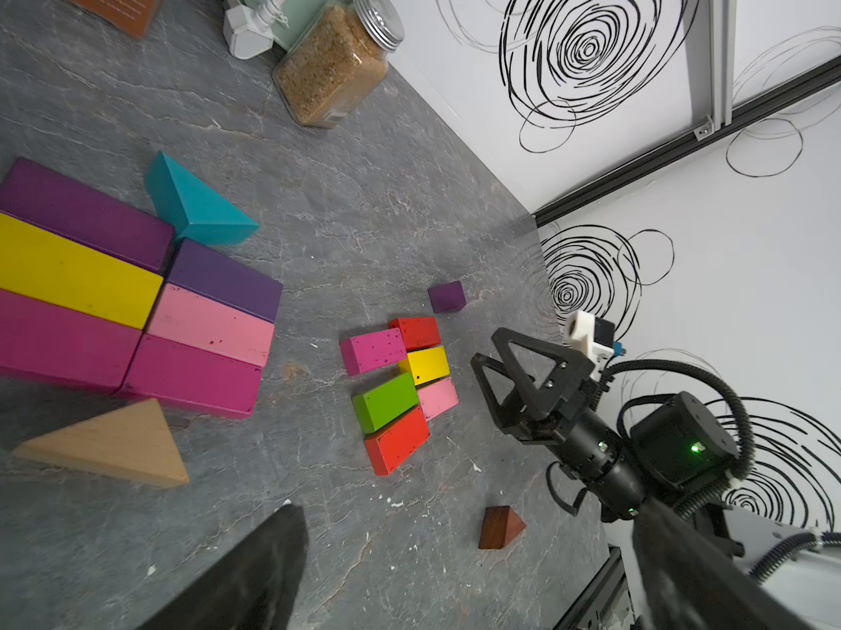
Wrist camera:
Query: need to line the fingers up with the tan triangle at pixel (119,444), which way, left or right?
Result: left
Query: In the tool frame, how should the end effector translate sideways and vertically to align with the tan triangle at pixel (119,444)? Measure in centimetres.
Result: left 14.6; down 2.3
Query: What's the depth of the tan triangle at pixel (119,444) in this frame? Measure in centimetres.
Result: 14.8
